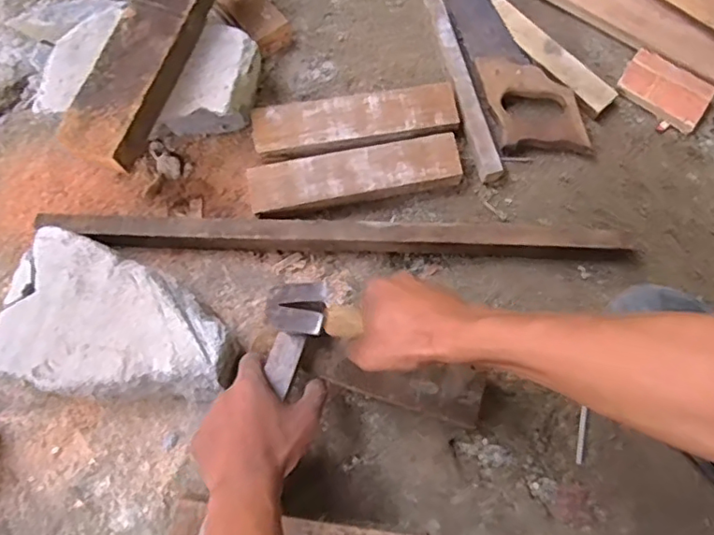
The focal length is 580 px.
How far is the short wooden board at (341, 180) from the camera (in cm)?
63.3
